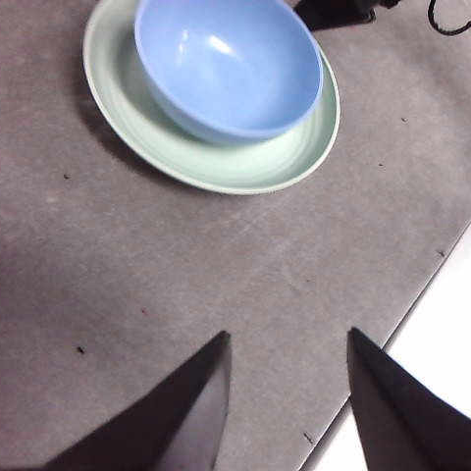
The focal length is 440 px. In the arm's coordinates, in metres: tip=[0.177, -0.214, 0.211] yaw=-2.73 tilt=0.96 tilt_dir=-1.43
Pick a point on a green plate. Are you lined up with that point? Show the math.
Green plate: pixel (269, 166)
Where the gripper would land if it went straight down: (184, 436)
Gap right in the picture ≈ 0.043 m
Gap up in the picture ≈ 0.214 m
Picture right, in the arm's axes = (cos(yaw), sin(yaw)) = (cos(-2.73), sin(-2.73)) = (-0.916, -0.400)
Picture up, in the arm's axes = (-sin(yaw), cos(yaw)) = (0.400, -0.916)
Move = gap right · picture right + gap up · picture up = 0.043 · (-0.916, -0.400) + 0.214 · (0.400, -0.916) = (0.046, -0.213) m
Target = tip + move = (0.177, -0.214) + (0.046, -0.213) = (0.223, -0.427) m
Distance to move = √(0.046² + (-0.213)²) = 0.218 m
Lined up (within 0.02 m)? 0.218 ≥ 0.02, so no
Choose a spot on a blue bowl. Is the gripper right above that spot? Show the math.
Blue bowl: pixel (235, 71)
Where the gripper would land if it went straight down: (184, 436)
Gap right in the picture ≈ 0.003 m
Gap up in the picture ≈ 0.300 m
Picture right, in the arm's axes = (cos(yaw), sin(yaw)) = (cos(-2.73), sin(-2.73)) = (-0.916, -0.400)
Picture up, in the arm's axes = (-sin(yaw), cos(yaw)) = (0.400, -0.916)
Move = gap right · picture right + gap up · picture up = 0.003 · (-0.916, -0.400) + 0.300 · (0.400, -0.916) = (0.117, -0.276) m
Target = tip + move = (0.177, -0.214) + (0.117, -0.276) = (0.294, -0.490) m
Distance to move = √(0.117² + (-0.276)²) = 0.300 m
Lined up (within 0.02 m)? 0.300 ≥ 0.02, so no
